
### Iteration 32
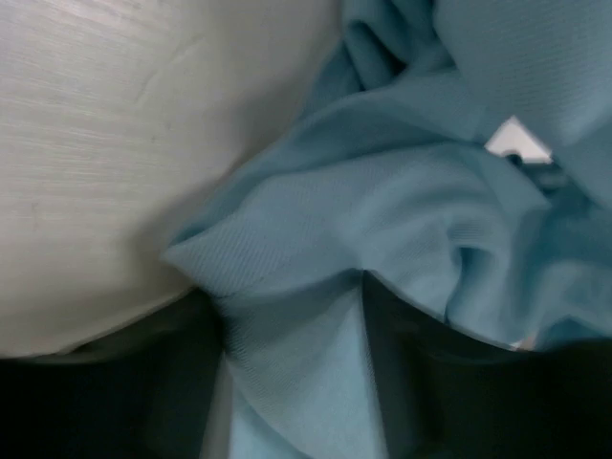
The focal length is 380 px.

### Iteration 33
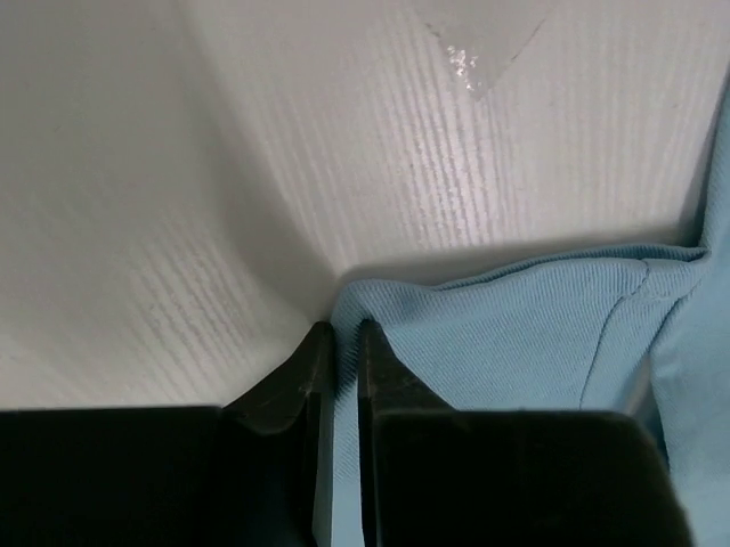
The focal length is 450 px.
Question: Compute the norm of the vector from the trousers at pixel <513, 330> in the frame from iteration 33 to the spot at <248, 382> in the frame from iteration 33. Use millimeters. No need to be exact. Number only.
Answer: 95

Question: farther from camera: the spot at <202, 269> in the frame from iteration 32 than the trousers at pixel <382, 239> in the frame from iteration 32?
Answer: no

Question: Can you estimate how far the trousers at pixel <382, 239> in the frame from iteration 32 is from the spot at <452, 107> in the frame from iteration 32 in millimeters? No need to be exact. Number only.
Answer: 55

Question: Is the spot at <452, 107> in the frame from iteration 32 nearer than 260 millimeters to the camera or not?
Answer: yes

